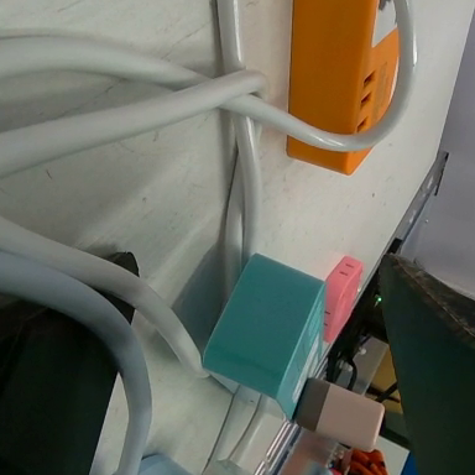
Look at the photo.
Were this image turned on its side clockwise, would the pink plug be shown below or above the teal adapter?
below
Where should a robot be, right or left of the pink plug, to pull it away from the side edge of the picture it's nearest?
left
